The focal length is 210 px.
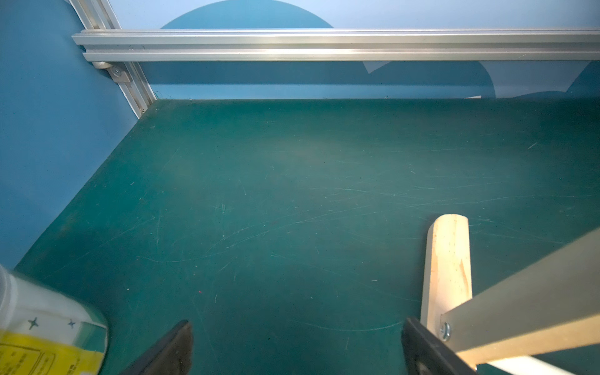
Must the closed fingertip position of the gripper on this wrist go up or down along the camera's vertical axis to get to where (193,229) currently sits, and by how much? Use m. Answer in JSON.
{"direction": "up", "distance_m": 0.023}

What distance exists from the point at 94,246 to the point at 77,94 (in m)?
0.24

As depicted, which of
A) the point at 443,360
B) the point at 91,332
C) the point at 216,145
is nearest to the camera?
the point at 443,360

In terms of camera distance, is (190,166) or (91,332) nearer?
(91,332)

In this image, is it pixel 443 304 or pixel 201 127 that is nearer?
pixel 443 304

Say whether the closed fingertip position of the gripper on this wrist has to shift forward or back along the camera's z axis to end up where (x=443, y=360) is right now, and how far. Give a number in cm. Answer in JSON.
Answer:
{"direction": "back", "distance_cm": 2.9}

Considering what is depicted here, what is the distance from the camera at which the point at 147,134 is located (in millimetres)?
298

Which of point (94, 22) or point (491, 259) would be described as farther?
point (94, 22)

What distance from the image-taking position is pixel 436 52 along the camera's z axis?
11.79 inches

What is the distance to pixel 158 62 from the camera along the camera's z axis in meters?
0.34

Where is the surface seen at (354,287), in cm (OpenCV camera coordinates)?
(4.7, 6.7, 17.1)

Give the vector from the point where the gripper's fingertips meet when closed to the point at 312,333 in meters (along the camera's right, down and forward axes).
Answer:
(0.012, 0.041, 0.057)

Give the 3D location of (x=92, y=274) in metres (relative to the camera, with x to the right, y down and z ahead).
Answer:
(-0.178, 0.061, 0.182)

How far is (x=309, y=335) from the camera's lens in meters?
0.15

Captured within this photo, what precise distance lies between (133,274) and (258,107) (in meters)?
0.26

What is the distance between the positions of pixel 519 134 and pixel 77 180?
2.058ft

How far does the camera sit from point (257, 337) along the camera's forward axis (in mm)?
152

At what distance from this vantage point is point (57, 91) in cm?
27.8

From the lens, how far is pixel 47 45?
26.5cm

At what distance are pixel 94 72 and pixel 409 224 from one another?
1.564 feet

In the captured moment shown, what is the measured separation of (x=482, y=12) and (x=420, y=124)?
17.5cm

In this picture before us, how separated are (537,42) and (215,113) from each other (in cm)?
46.8

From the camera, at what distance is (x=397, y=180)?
0.24 m

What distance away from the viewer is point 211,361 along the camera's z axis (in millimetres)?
143

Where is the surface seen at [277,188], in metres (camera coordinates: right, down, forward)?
(-0.022, -0.011, 0.236)

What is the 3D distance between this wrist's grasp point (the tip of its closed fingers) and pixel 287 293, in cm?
7.7

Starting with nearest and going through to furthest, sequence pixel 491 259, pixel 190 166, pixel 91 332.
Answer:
pixel 91 332
pixel 491 259
pixel 190 166
